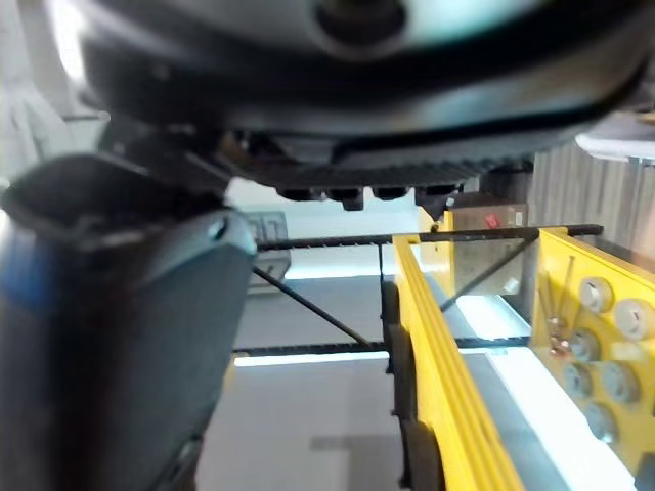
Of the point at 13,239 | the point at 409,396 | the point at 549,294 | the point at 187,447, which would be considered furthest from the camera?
the point at 549,294

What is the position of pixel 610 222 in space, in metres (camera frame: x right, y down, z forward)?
(0.787, -0.086, 0.878)

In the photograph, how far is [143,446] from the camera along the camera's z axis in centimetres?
5.8

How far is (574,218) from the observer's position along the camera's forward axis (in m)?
1.013

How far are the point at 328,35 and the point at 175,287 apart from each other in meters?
0.048

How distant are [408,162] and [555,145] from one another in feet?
0.087

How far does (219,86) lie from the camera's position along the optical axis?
0.153 ft

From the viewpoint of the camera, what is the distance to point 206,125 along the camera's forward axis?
5.2cm

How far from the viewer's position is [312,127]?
5.2 cm

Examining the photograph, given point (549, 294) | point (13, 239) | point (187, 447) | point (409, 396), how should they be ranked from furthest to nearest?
point (549, 294) > point (409, 396) > point (187, 447) > point (13, 239)

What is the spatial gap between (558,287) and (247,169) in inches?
41.49

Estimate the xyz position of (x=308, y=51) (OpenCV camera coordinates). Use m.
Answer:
(-0.004, -0.028, 0.043)

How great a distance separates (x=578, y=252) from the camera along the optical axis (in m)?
0.815

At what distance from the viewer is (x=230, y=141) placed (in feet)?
0.182

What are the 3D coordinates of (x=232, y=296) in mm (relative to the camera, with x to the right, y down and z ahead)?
(-24, 11, 74)

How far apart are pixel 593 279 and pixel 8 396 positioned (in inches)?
38.20

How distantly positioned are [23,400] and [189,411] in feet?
0.103

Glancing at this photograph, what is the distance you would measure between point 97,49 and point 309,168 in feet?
0.126

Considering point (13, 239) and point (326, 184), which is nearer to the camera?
point (13, 239)

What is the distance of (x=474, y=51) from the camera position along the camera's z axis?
0.043m

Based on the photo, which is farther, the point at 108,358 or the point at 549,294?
the point at 549,294

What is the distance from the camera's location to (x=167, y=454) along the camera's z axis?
65 mm

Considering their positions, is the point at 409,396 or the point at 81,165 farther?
the point at 409,396
